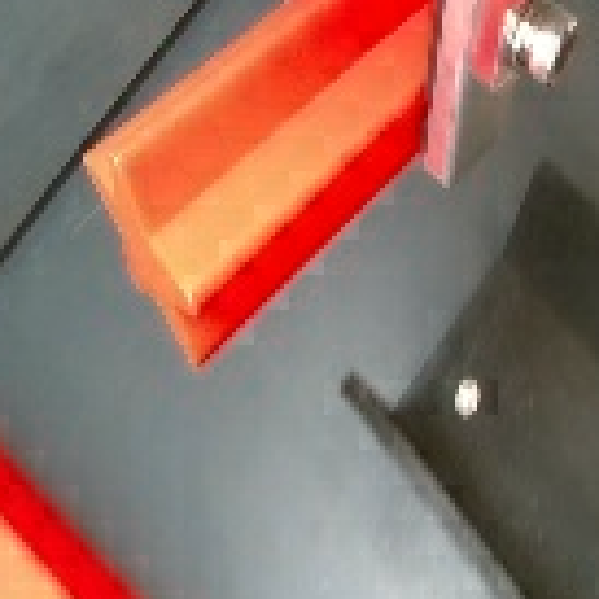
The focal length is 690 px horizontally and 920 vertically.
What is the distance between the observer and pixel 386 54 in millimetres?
129

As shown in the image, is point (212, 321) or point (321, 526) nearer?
point (212, 321)

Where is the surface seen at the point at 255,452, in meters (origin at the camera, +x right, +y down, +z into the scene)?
(-0.020, 0.053, 0.328)

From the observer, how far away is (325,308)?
33.0cm

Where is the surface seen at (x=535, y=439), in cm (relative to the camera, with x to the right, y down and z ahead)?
(9.7, 4.3, 28.0)

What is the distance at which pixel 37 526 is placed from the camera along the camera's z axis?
327mm

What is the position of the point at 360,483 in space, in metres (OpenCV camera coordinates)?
(0.028, 0.060, 0.309)

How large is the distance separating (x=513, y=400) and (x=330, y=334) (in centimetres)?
8.8

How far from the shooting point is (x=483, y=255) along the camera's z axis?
0.31 m

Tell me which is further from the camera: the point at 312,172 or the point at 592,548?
the point at 592,548

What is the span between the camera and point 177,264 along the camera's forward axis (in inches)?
4.29

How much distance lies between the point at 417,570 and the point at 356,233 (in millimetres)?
118

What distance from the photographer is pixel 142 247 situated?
114 mm

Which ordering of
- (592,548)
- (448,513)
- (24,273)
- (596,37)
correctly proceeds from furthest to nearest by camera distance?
(24,273) > (596,37) > (592,548) > (448,513)

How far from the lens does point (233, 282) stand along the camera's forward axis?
11.4cm

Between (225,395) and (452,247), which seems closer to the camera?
(452,247)

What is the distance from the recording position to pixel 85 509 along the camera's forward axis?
35.3 cm

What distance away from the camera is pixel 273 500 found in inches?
12.62

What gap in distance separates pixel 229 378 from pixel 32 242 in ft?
0.47

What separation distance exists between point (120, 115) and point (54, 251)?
68 mm

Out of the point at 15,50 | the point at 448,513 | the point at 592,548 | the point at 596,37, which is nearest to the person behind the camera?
the point at 448,513

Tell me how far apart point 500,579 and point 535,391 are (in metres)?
0.07

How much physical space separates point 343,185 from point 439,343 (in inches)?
7.65
